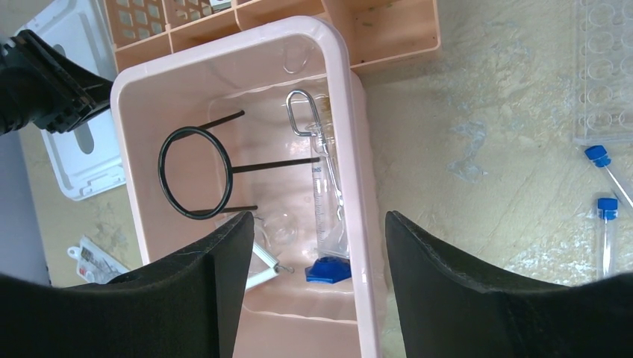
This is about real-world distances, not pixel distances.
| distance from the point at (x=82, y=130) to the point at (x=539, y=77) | 608 mm. |
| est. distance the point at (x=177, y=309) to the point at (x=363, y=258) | 160 mm. |
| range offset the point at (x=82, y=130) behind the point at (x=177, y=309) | 432 mm. |
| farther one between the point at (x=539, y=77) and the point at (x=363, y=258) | The point at (x=539, y=77). |
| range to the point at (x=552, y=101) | 276 mm. |
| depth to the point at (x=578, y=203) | 282 mm. |
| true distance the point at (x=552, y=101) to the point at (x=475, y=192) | 101 mm. |
